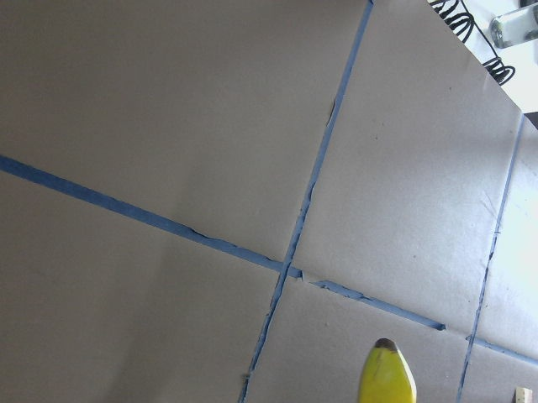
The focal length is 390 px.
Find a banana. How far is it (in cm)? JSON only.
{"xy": [387, 382], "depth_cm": 23.8}
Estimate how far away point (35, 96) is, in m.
0.274
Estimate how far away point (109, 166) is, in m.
0.303
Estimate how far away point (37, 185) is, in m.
0.276
